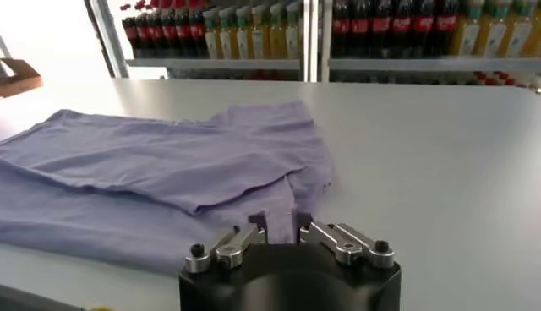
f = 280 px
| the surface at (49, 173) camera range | 38 centimeters |
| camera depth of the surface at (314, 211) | 31 centimeters |
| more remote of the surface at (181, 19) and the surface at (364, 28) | The surface at (181, 19) |
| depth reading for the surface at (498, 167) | 35 centimeters |
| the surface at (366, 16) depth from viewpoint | 102 centimeters |
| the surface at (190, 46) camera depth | 128 centimeters |
